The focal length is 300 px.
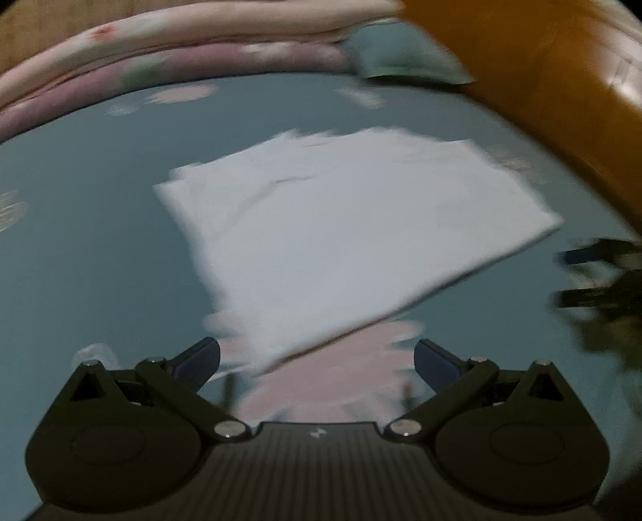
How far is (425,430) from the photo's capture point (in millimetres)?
60

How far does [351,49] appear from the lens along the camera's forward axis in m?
0.711

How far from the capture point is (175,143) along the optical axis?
351 millimetres

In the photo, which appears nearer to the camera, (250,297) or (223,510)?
(223,510)

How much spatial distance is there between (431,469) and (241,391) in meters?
0.139

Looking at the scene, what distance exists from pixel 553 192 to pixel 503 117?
458 millimetres

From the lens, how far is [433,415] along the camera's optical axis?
6.6 cm

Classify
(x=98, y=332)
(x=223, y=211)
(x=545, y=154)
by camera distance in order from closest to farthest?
(x=98, y=332), (x=223, y=211), (x=545, y=154)

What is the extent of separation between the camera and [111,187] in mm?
275

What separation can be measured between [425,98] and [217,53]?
574 mm

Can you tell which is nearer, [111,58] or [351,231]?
[351,231]

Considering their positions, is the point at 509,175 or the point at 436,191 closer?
the point at 436,191

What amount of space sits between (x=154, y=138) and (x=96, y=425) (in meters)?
0.431

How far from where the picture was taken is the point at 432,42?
0.719 metres

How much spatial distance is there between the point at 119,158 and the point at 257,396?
362 mm

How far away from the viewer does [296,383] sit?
0.171 meters

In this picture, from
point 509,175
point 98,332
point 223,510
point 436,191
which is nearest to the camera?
point 223,510

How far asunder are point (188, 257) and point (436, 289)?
0.682ft

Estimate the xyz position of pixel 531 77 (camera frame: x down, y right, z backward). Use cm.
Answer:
(-60.1, 66.0, -58.5)

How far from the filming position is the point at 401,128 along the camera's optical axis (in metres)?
0.482

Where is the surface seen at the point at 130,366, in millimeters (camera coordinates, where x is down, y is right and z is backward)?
(62, -122, -157)

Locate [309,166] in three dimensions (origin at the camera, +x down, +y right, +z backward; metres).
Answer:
(-0.119, -0.010, -0.322)

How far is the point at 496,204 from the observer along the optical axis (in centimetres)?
33.4
